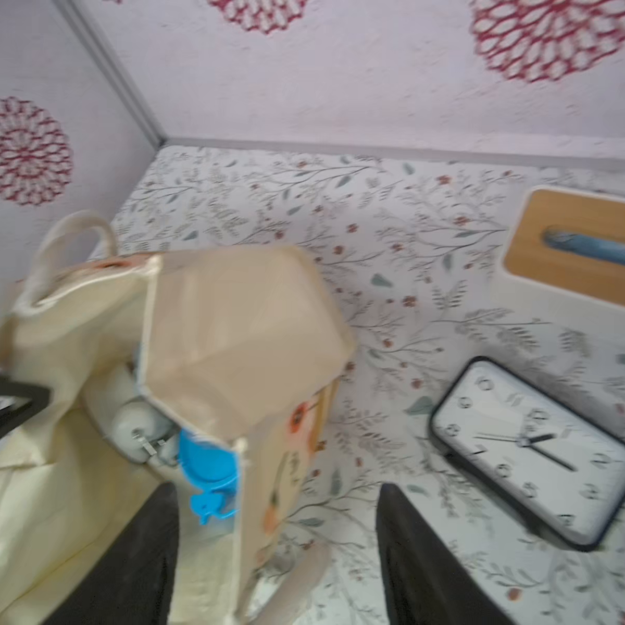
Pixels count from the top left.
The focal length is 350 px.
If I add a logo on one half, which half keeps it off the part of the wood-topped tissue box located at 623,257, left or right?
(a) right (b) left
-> b
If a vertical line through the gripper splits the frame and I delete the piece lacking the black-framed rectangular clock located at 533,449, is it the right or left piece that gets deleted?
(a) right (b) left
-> b
